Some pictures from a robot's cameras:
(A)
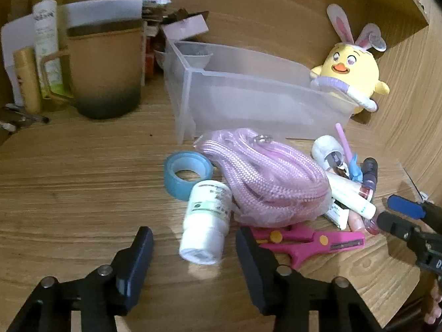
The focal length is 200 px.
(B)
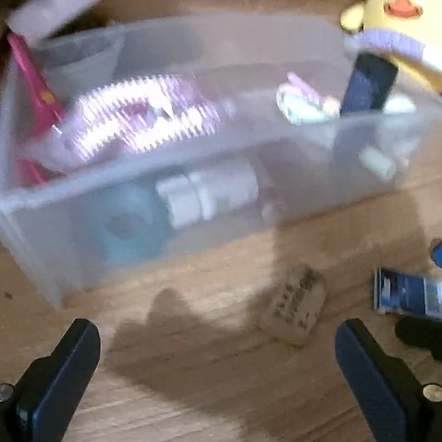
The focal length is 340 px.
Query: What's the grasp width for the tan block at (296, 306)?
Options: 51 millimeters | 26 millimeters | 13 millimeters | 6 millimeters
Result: 26 millimeters
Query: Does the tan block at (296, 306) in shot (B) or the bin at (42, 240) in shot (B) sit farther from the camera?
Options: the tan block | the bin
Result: the tan block
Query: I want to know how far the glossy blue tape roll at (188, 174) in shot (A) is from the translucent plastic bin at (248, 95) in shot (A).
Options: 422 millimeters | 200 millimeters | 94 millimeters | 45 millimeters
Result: 94 millimeters
